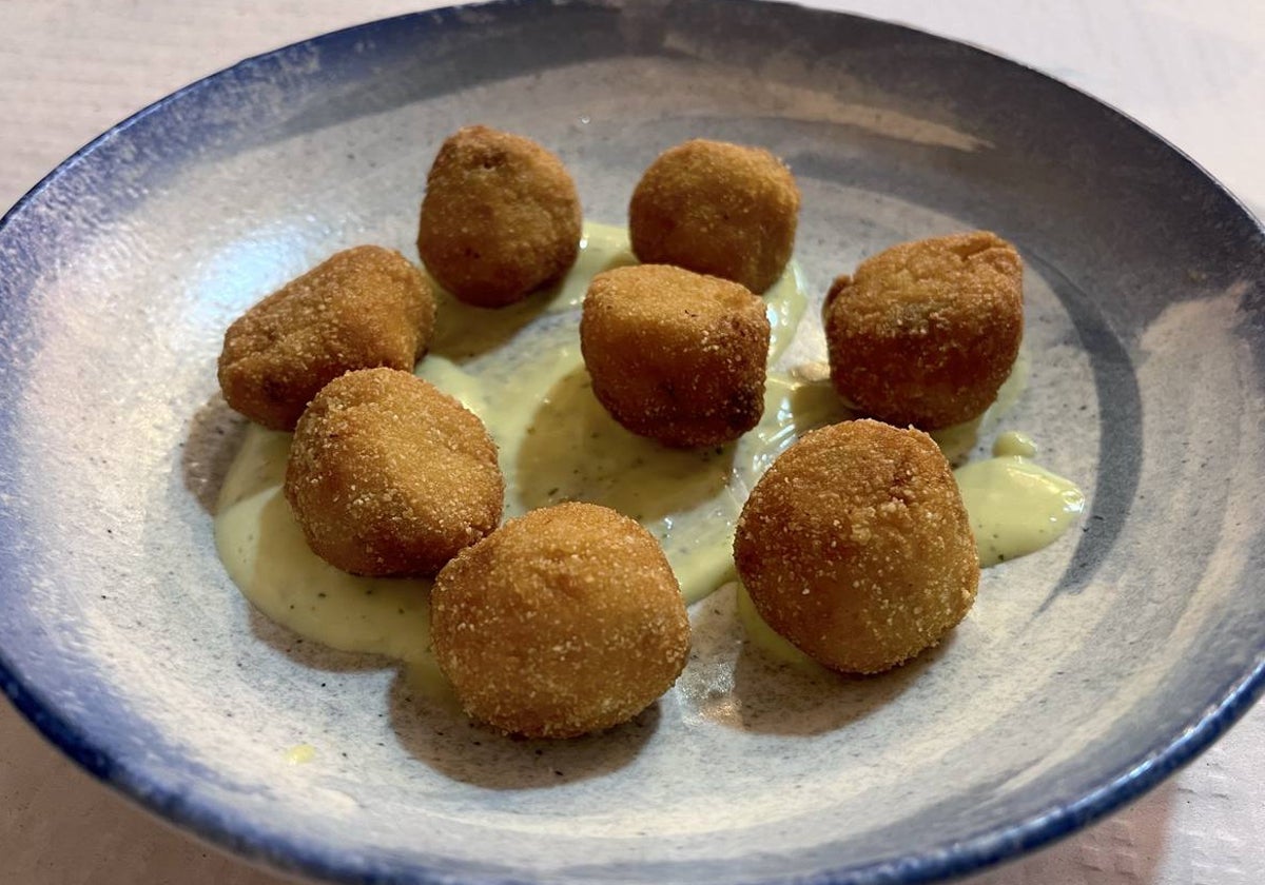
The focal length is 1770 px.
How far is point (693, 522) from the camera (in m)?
0.324
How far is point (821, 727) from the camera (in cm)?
28.7
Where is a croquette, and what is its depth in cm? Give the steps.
Pixel: (559, 622)
Edges: (435, 645), (683, 602)
Size in the image = √((683 − 435)² + (645 − 602)²) = 252 px
Real size ≈ 4.0 cm
Distance from the camera = focal length × real size ÷ size in the image = 1770 × 4.0 ÷ 252 = 28.1 cm
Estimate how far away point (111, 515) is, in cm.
31.3
